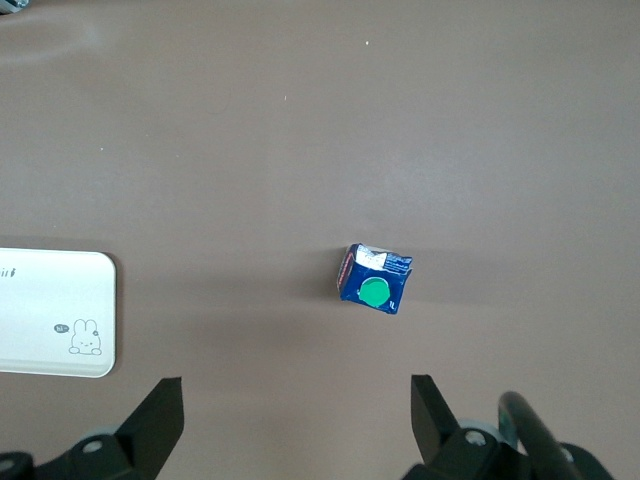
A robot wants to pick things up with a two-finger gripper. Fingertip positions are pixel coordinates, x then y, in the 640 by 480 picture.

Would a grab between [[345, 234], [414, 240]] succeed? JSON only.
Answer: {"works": false, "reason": "slips"}

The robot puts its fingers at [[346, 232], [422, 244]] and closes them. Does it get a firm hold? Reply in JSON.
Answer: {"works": false, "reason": "slips"}

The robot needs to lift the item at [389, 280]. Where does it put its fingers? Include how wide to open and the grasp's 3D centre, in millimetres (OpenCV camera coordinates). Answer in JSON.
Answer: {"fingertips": [[341, 267], [410, 286]], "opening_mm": 85, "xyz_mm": [63, 42, 462]}

